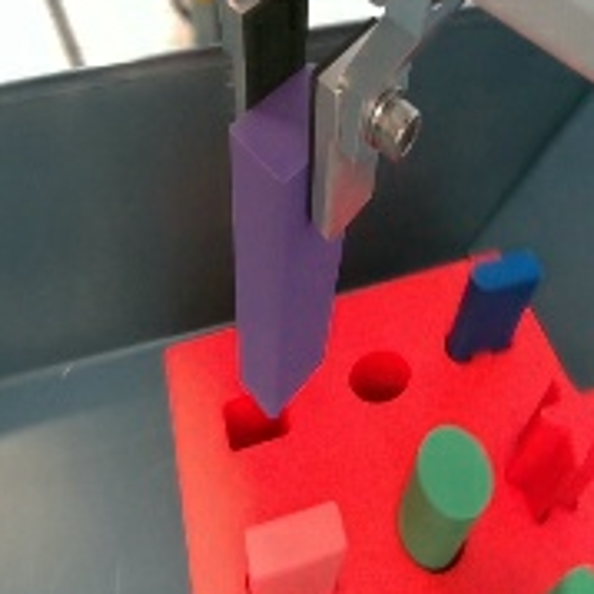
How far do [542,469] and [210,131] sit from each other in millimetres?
232

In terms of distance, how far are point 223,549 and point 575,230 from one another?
281mm

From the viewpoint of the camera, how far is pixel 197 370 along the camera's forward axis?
308mm

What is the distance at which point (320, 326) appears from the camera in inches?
8.15

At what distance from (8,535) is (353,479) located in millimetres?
208

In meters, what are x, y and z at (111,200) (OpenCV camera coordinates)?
(-0.117, -0.045, 0.319)

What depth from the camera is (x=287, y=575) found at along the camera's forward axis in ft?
0.702

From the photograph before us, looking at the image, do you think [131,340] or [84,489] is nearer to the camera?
[84,489]

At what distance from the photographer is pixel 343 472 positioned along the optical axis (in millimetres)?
282

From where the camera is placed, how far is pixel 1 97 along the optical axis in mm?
276

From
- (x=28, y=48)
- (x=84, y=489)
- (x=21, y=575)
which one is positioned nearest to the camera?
(x=21, y=575)

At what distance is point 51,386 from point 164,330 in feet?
0.267

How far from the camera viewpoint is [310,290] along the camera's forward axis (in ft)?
0.600

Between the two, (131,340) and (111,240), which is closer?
(111,240)

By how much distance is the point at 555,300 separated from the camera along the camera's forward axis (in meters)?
0.362

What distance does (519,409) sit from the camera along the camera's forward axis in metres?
0.304

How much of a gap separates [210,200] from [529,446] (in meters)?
0.215

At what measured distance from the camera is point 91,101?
0.290 metres

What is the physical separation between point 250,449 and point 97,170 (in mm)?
155

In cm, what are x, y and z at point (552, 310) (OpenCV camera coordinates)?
(17.6, 0.7, 36.2)

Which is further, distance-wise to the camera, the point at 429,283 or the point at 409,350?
the point at 429,283

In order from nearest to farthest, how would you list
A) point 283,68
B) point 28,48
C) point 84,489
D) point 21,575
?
point 283,68, point 21,575, point 84,489, point 28,48

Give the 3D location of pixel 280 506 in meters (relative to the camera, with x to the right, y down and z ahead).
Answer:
(-0.009, 0.081, 0.272)
